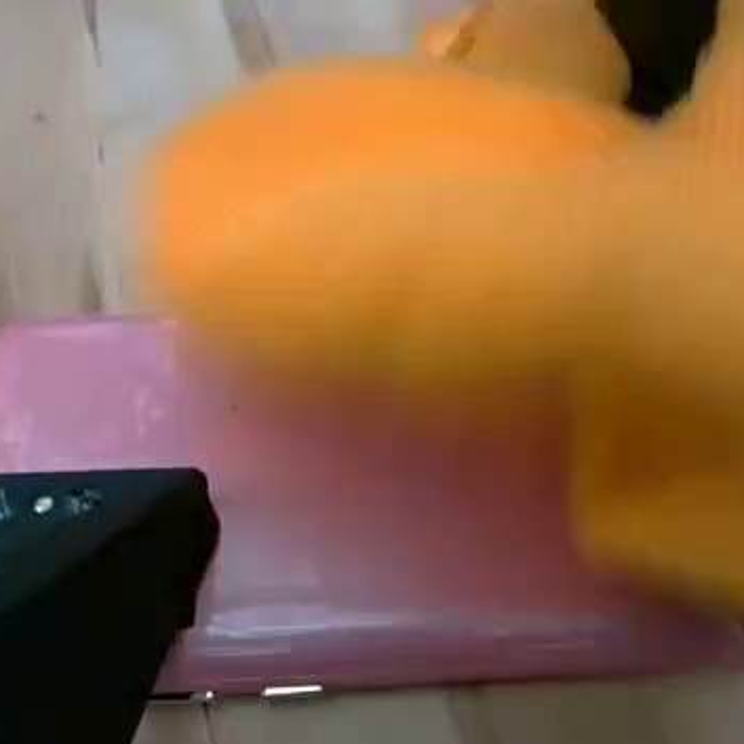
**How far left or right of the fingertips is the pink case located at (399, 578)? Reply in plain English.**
Maybe 0.010 m left.

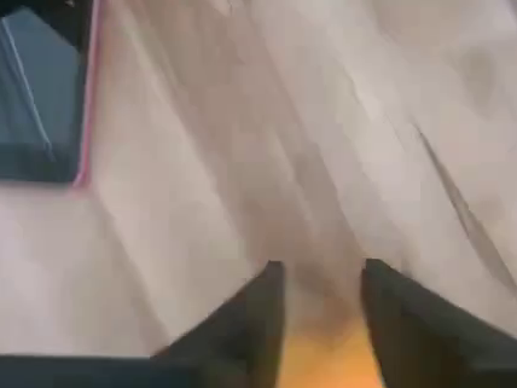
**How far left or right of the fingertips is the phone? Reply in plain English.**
Maybe 0.140 m left.

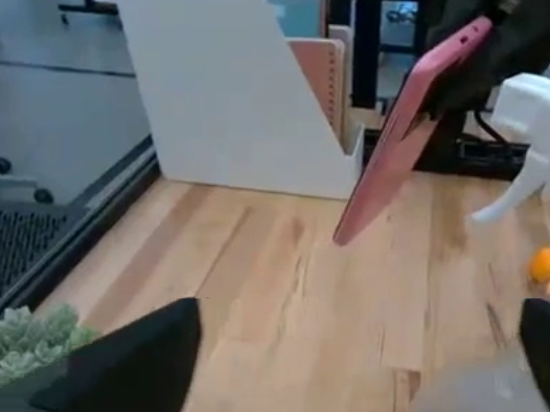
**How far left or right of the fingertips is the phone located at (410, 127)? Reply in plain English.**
Maybe 0.032 m right.

